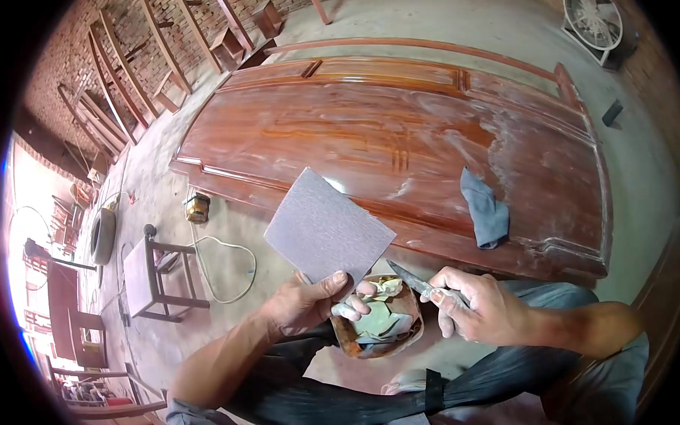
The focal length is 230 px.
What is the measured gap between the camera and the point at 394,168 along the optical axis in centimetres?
55.3

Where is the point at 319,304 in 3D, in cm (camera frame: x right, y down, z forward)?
(-2.9, 12.4, 29.4)

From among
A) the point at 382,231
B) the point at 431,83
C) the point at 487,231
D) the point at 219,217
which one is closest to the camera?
the point at 382,231

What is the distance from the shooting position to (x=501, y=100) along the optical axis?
0.539 m

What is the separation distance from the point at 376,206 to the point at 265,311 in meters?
0.367

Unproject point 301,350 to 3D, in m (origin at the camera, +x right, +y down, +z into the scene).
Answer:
(-0.087, 0.296, 0.428)

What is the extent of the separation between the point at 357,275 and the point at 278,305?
0.106m

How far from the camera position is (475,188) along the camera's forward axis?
0.444m

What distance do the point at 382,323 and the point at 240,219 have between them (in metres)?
0.685

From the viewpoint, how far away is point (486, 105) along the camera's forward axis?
0.541m

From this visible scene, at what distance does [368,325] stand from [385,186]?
1.248 feet

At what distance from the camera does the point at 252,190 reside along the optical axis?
654mm

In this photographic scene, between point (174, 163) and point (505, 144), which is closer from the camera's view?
point (505, 144)

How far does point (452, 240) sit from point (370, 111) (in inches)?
16.57

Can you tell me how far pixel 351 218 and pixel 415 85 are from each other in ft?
1.993

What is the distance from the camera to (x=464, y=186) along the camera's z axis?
465mm

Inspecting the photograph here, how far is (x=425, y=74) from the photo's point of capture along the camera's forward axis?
0.650m

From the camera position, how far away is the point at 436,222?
0.495 meters

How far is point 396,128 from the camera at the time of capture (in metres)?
0.581

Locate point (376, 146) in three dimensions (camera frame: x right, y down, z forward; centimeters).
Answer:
(9.4, -17.1, 57.9)

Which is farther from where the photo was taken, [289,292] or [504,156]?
[504,156]

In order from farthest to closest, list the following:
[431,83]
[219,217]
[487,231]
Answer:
[219,217]
[431,83]
[487,231]

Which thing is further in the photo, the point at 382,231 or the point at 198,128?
the point at 198,128
